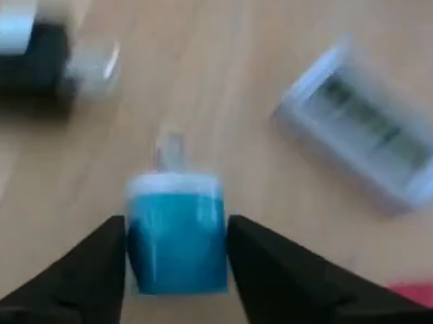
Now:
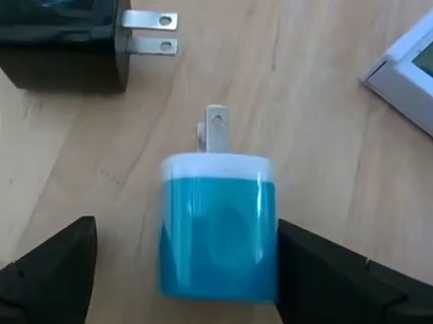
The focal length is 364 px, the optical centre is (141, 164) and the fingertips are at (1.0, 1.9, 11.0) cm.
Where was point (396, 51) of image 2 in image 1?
[295, 92]
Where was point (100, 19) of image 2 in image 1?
[46, 69]
